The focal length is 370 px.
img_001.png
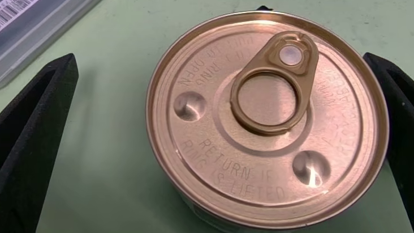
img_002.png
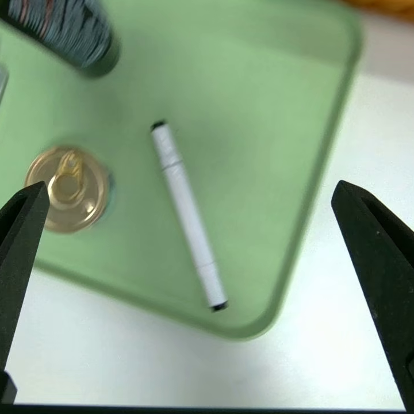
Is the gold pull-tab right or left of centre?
left
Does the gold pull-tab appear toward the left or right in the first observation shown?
right
